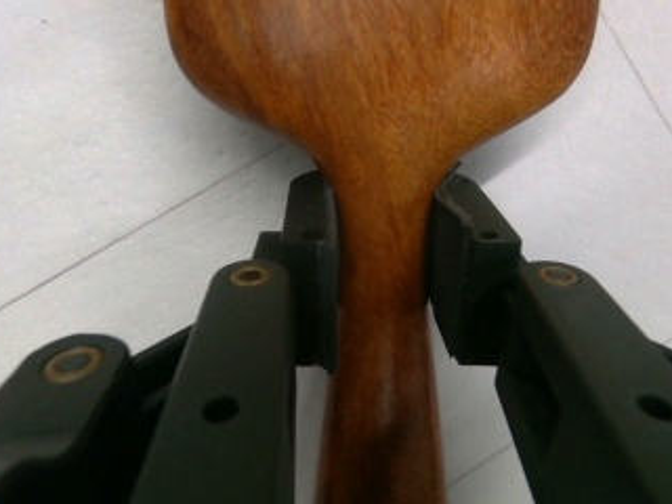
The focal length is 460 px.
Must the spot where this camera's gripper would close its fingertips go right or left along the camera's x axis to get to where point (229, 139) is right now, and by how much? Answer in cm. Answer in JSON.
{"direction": "left", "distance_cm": 3.4}

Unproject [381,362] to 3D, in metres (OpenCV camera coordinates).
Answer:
(0.009, 0.021, 0.087)

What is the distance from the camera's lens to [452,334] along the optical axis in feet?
0.276

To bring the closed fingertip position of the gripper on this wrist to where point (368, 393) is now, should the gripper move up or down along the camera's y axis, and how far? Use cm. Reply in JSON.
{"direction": "down", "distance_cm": 3.1}

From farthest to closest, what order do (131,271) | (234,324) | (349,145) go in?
(131,271)
(349,145)
(234,324)

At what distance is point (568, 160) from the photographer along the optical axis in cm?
11.5

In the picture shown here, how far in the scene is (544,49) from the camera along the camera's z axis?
0.086m

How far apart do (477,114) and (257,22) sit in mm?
44

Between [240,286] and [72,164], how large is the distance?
2.69 inches

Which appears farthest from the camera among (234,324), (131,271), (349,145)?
(131,271)

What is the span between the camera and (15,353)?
11.2cm

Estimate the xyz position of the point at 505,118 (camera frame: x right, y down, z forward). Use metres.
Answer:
(0.033, -0.026, 0.088)

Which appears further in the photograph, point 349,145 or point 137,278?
point 137,278

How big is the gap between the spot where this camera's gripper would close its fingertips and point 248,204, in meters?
0.031

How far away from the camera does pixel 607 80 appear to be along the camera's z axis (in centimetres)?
11.6

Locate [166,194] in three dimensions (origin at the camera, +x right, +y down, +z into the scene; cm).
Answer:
(-4.2, -1.4, 11.4)

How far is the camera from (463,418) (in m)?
0.113

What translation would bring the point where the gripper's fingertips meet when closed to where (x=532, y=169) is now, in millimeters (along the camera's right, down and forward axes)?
(42, -17, 8)

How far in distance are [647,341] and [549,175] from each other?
6.4 cm

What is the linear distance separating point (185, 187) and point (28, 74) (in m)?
0.048

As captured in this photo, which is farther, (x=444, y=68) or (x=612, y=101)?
(x=612, y=101)

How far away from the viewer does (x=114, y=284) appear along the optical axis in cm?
11.3

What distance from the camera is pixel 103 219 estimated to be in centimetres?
11.3

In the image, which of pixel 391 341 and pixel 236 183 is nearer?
pixel 391 341

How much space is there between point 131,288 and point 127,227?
1.5 cm

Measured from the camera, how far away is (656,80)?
116mm

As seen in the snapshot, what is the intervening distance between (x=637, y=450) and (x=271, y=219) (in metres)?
0.087
